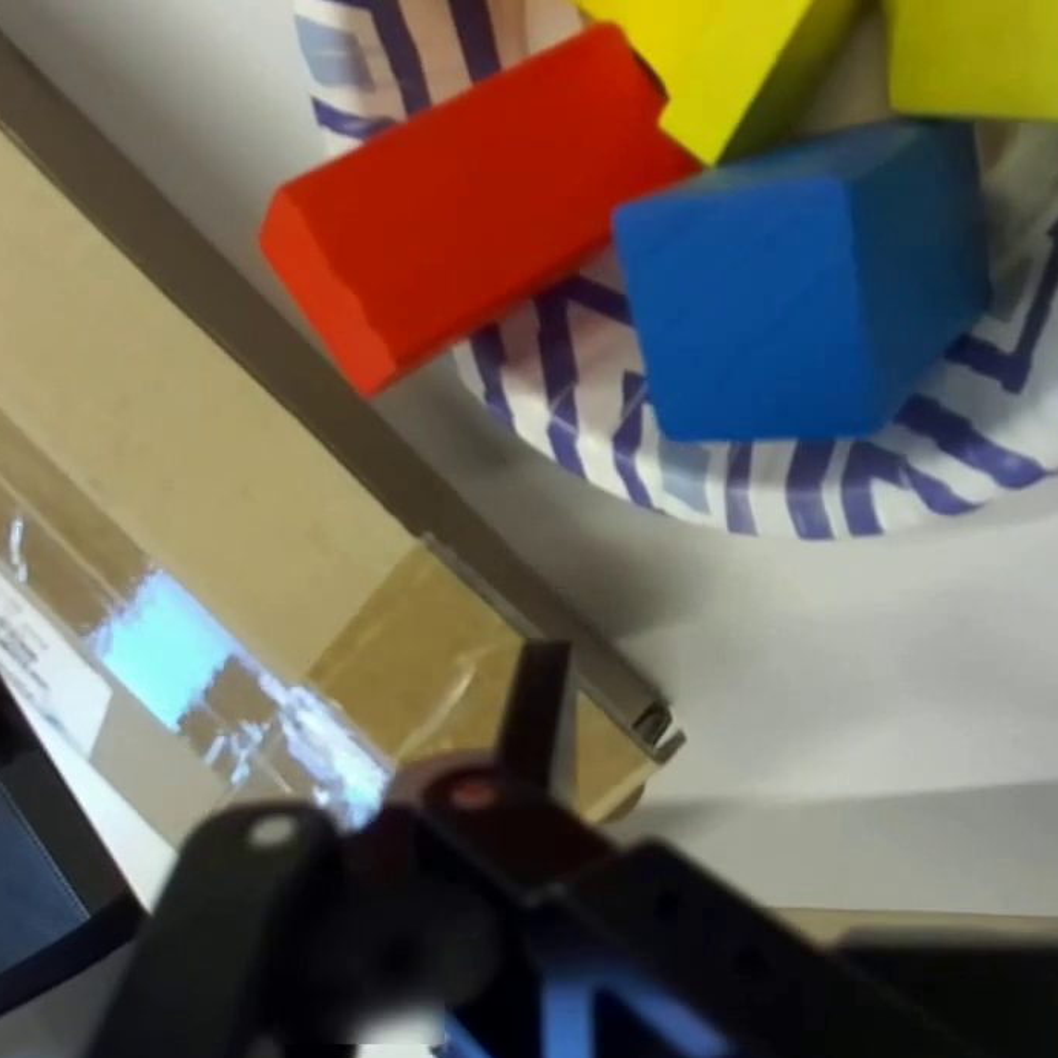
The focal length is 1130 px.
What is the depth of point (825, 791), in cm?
24.6
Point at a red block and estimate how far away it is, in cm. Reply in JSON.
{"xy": [425, 232], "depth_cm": 15.4}
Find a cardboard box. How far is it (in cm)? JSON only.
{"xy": [77, 427], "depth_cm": 20.2}
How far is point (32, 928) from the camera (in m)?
2.44
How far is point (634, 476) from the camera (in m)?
0.18
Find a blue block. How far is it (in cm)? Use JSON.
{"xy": [807, 258], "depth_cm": 12.1}
